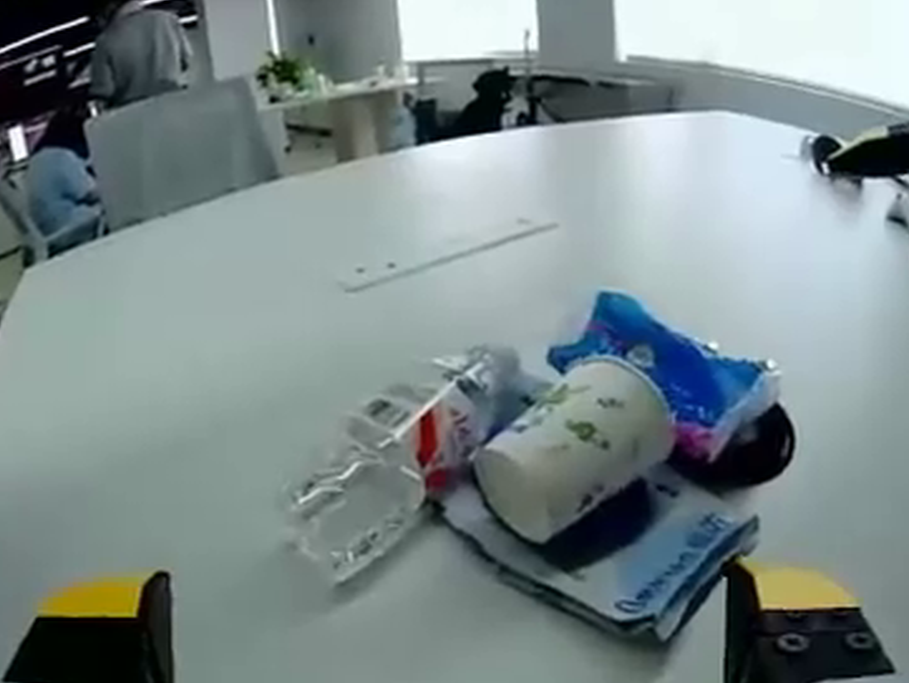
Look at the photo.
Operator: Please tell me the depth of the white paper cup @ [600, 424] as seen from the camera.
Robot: 235 millimeters
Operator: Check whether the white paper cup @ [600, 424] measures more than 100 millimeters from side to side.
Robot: no
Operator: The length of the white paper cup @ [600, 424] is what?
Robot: 99 millimeters
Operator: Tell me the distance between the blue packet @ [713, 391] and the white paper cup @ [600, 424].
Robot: 103 millimeters
